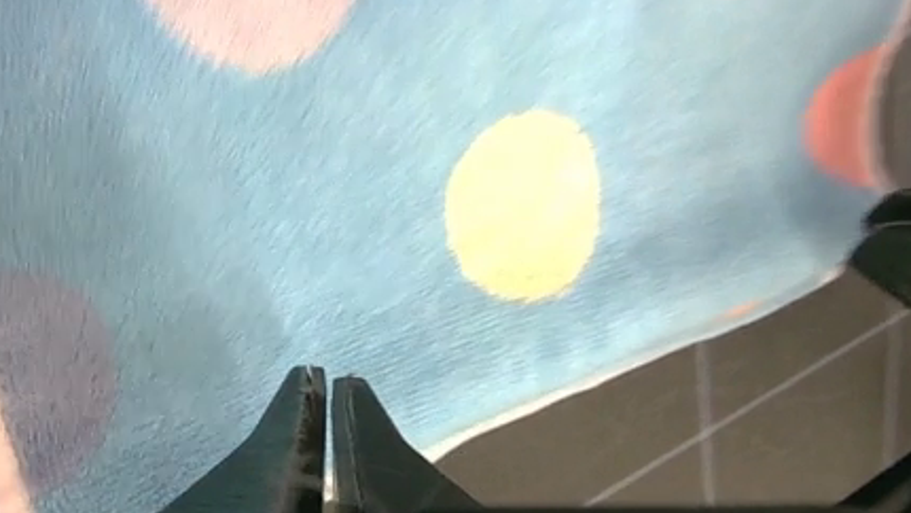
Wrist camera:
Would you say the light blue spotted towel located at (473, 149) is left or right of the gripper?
Right.
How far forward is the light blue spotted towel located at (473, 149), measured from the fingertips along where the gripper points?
0.062 m forward.
